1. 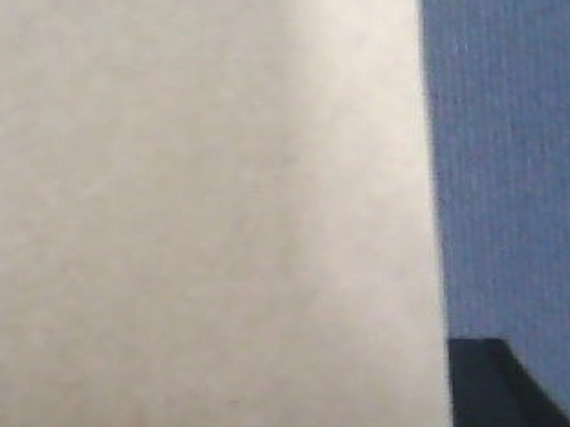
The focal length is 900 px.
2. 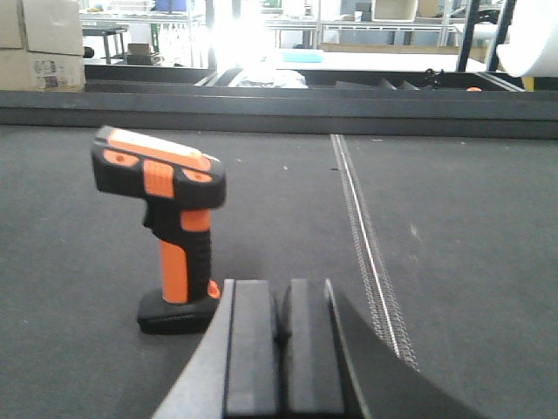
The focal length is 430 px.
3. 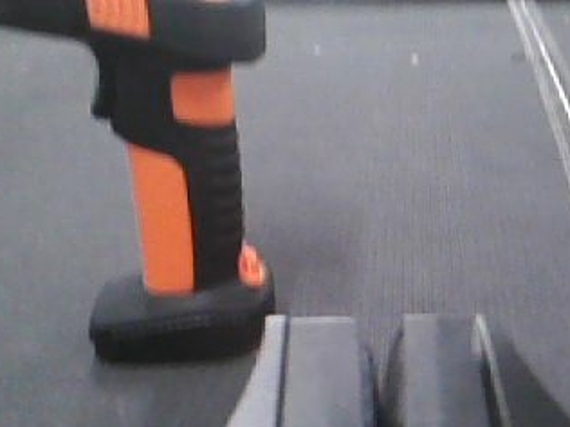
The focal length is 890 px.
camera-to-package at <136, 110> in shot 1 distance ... 3 in
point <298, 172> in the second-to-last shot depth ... 30 in
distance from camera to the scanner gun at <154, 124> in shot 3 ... 14 in
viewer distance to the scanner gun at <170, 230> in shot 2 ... 14 in
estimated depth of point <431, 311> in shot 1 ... 3 in
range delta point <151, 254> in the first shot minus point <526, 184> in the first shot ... -7 in
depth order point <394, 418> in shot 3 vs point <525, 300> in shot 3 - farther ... point <525, 300> in shot 3
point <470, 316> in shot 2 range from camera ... 17 in
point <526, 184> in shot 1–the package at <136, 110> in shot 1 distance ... 7 in
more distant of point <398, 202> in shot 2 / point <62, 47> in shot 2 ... point <62, 47> in shot 2
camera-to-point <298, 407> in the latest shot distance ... 4 in
